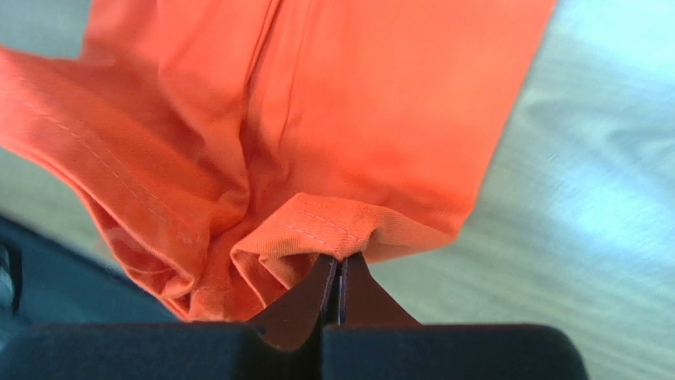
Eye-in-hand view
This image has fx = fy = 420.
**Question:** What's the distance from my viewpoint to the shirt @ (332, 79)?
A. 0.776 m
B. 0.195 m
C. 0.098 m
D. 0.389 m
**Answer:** B

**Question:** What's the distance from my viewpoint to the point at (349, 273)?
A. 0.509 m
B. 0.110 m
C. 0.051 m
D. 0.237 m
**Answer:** B

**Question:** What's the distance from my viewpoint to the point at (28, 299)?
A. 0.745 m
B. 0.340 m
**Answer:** B

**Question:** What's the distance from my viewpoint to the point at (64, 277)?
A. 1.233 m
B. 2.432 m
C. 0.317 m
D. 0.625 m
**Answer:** C

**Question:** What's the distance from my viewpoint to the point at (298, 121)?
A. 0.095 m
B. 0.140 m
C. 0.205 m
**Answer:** C

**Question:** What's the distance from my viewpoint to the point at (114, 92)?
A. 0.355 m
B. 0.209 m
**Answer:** B

